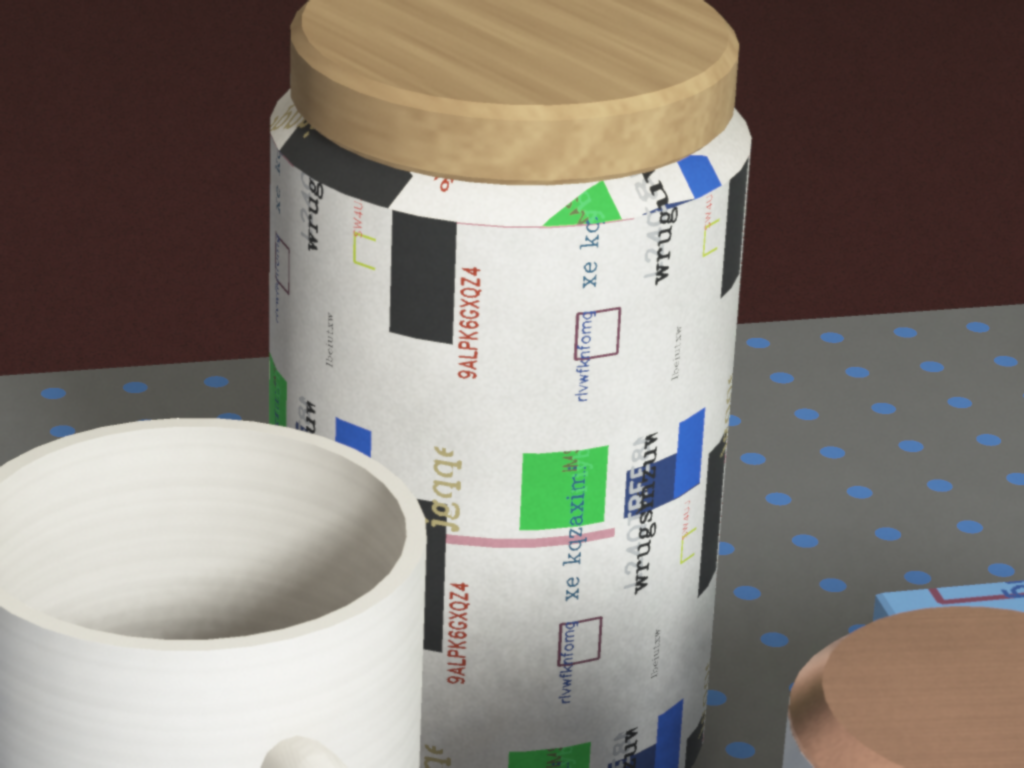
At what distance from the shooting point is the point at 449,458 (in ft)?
1.869

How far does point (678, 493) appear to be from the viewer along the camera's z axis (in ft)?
1.932

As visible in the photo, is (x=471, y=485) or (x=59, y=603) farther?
(x=471, y=485)

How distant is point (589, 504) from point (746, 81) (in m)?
2.286

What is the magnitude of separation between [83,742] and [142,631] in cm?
6.7

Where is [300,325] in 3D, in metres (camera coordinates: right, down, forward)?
(-0.038, -0.011, 0.579)

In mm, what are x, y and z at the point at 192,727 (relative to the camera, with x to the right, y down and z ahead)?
(-46, 50, 463)

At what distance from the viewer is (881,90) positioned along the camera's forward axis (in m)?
2.829

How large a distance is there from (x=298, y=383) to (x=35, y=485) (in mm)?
87

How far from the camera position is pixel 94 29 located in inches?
113.64

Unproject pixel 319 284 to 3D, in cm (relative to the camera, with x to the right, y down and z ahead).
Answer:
(-3.4, -1.8, 57.0)

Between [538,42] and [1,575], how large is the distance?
14.1cm

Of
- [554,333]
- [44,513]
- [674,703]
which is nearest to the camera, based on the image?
[44,513]

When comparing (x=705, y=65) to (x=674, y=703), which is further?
(x=674, y=703)

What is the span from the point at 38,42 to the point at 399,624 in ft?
7.976

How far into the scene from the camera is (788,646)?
68.4 cm

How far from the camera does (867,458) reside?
761 millimetres

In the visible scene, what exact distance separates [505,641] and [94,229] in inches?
76.75

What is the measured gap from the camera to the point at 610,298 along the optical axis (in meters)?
0.559

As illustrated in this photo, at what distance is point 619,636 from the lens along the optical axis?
0.593 metres

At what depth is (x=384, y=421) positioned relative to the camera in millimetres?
571

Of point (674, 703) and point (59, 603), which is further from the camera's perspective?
point (674, 703)

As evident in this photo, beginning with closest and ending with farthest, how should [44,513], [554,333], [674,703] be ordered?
[44,513]
[554,333]
[674,703]
